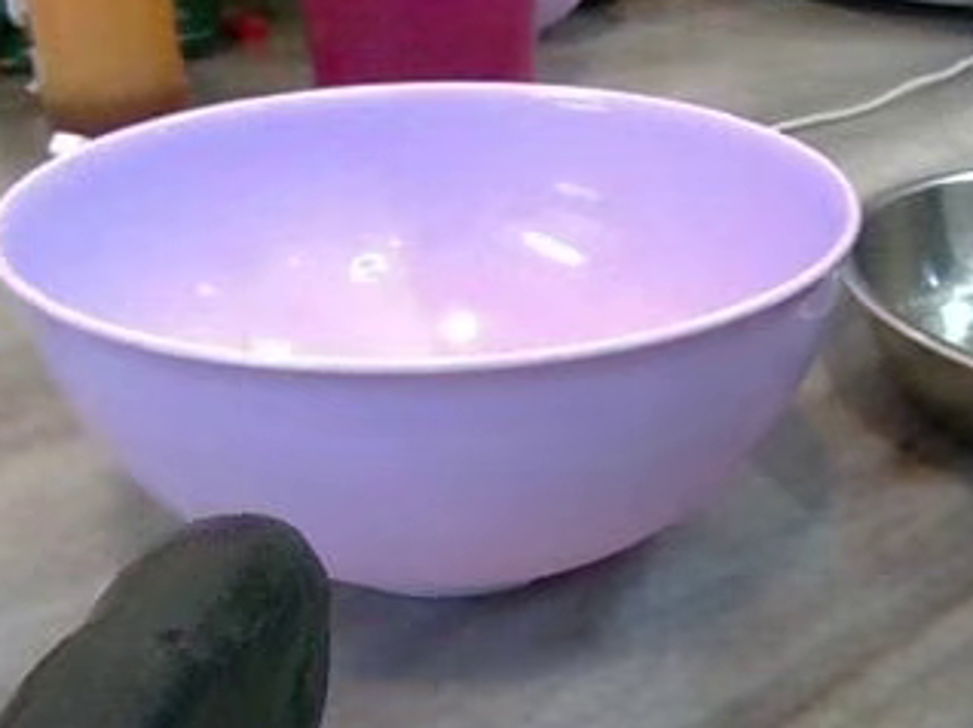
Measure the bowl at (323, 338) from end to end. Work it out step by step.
Actual span ≈ 11.5 cm
Endpoints: (38, 338), (818, 338)
Apparent span = 818 − 38 = 780 px
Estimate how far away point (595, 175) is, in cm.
26.8
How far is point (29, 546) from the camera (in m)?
0.232
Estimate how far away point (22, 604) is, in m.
0.217
